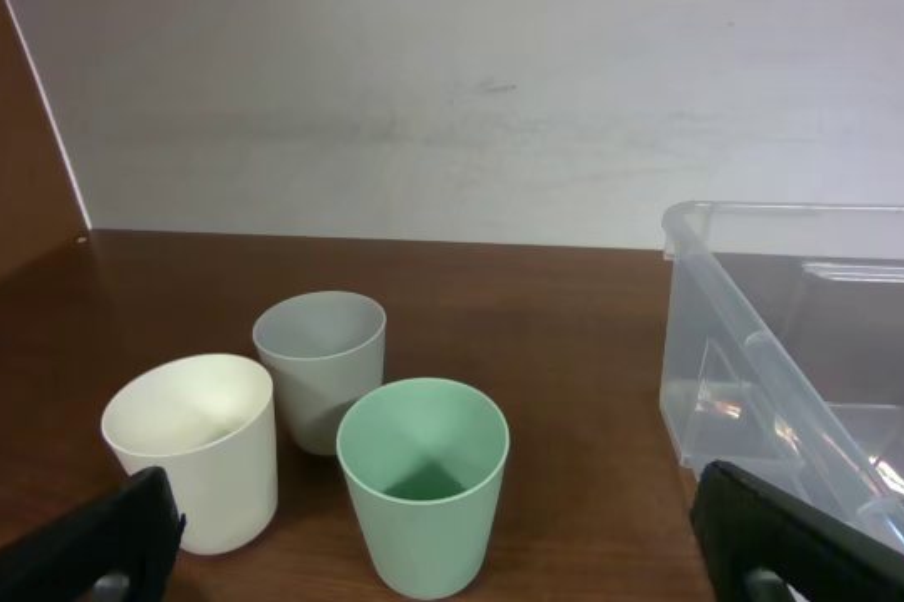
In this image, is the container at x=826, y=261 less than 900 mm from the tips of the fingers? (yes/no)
yes
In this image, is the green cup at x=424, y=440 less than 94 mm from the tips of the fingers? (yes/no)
no
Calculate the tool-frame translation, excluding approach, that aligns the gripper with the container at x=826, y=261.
244 mm right, 55 mm down
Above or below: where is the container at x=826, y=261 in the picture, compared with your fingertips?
above
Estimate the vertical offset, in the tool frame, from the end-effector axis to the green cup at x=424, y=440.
120 mm down
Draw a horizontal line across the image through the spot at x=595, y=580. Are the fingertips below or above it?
above
